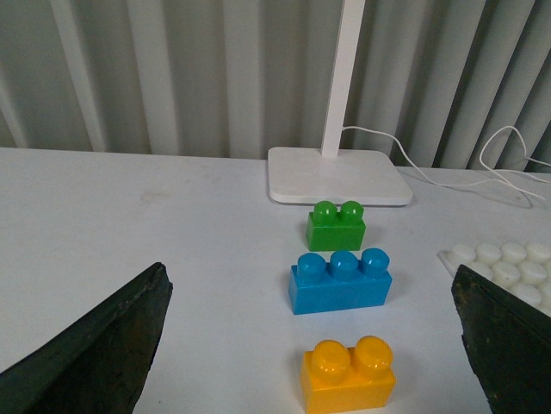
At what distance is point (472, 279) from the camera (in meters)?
0.09

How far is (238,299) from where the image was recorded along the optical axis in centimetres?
35.3

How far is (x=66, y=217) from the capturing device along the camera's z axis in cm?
46.0

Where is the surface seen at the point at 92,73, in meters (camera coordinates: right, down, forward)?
(-0.315, -0.238, 0.587)

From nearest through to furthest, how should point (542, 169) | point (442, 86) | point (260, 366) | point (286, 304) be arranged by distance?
point (260, 366)
point (286, 304)
point (442, 86)
point (542, 169)

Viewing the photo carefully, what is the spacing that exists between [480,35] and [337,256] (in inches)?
19.08

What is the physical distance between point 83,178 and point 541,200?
74.9 centimetres

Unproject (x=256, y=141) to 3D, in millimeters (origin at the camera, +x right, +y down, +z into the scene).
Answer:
(-36, -133, 654)

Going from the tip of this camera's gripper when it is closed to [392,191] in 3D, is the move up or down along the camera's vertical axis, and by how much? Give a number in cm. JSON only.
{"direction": "up", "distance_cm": 5.0}

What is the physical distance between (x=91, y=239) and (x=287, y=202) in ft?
0.86

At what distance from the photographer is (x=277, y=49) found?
1.924 ft

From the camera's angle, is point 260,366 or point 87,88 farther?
point 87,88

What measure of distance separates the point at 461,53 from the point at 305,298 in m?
0.49

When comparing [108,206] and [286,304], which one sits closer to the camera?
[286,304]

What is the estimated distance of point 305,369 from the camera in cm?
25.6

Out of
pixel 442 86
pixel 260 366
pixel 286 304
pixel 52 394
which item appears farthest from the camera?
pixel 442 86

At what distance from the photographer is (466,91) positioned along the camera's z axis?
597 millimetres

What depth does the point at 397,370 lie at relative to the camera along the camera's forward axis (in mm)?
293

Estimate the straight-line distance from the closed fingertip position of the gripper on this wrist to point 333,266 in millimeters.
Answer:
227

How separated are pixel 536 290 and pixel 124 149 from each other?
0.70 m

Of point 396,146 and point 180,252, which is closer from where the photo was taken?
point 180,252

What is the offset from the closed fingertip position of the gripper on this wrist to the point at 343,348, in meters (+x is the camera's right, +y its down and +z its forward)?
(0.039, 0.079, 0.142)

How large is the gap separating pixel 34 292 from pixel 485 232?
0.56 meters

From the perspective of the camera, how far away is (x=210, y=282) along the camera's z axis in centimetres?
37.3

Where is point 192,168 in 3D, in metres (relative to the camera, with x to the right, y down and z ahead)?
(-0.143, -0.075, 0.594)

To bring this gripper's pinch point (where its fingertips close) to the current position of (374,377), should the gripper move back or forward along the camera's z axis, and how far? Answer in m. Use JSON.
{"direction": "forward", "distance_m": 0.139}

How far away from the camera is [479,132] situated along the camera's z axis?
617 mm
